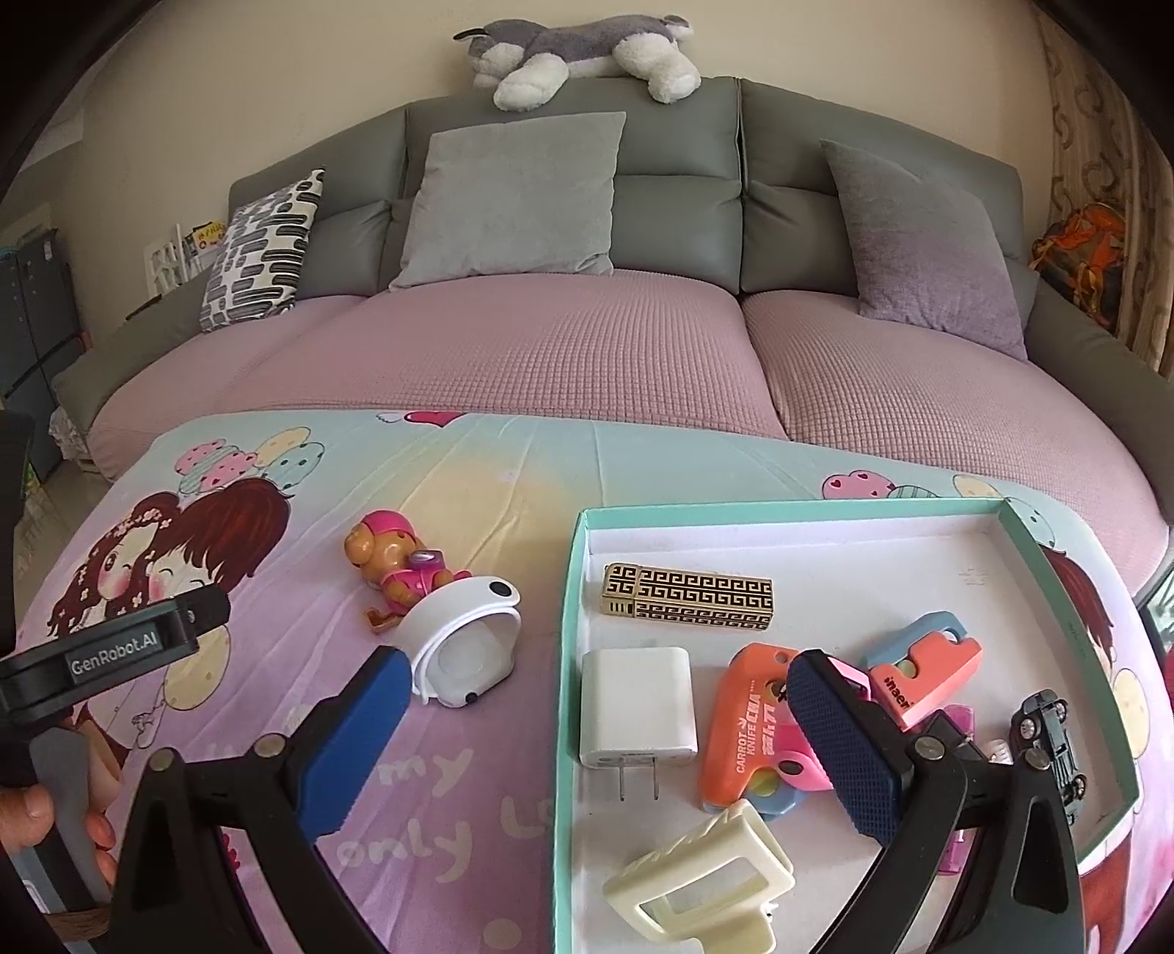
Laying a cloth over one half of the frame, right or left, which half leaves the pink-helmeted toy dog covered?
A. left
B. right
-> A
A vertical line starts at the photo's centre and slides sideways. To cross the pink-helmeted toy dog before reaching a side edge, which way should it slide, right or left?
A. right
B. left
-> B
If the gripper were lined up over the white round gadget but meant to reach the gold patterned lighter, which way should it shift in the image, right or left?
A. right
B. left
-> A
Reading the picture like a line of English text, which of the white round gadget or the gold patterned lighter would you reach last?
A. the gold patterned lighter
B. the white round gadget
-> A
